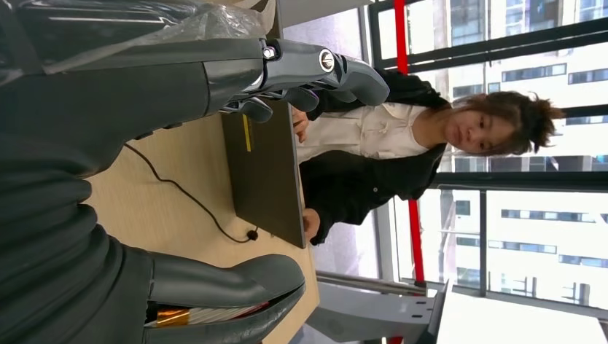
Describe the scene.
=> The view is turned sideways and shows a person in a dark jacket and white top behind a laptop on a light wooden table. Dark robot arms reach in from the left side of the image. Behind the person are large windows with buildings outside.
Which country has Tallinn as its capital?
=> Estonia
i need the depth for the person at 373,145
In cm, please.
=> The person at 373,145 is at a depth of 91.2 centimetres.
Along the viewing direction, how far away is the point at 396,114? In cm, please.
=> The distance from the camera to the point at 396,114 is 89.4 centimetres.
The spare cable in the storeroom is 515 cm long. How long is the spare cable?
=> 515 cm
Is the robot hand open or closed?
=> Open, with fingers slightly bent
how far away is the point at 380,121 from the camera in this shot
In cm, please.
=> The point at 380,121 lies at roughly 91.0 centimetres from the camera.
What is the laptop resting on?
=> The laptop is on a light wooden table.
